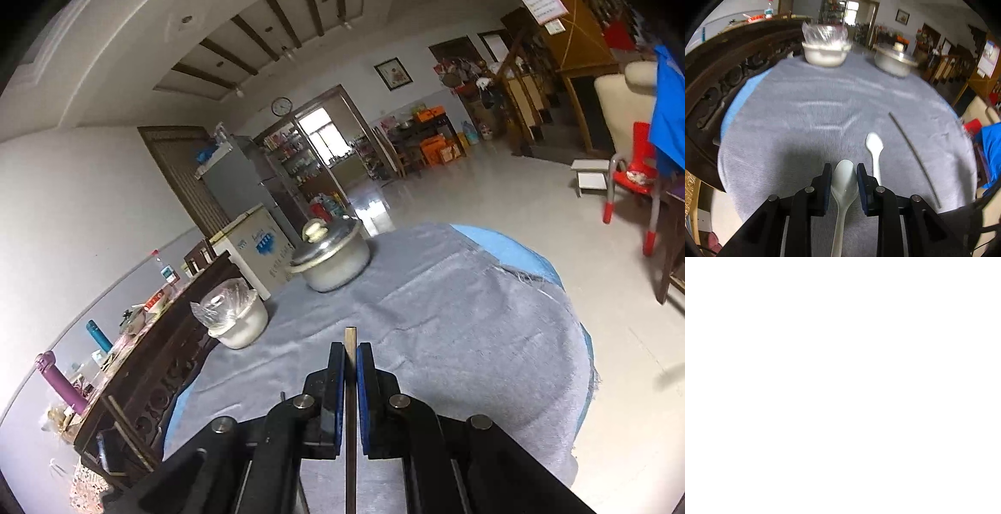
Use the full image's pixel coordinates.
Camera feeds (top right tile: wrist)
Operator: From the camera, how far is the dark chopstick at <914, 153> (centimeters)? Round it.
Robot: 22 cm
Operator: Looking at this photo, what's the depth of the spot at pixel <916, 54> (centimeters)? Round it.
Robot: 329 cm
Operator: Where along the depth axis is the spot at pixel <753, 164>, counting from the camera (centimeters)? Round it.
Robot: 15 cm
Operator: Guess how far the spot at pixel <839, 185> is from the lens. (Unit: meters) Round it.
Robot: 0.11 m
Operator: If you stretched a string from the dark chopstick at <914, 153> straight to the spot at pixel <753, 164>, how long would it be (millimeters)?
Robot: 298 mm
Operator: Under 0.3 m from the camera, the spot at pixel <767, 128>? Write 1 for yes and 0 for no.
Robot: 1
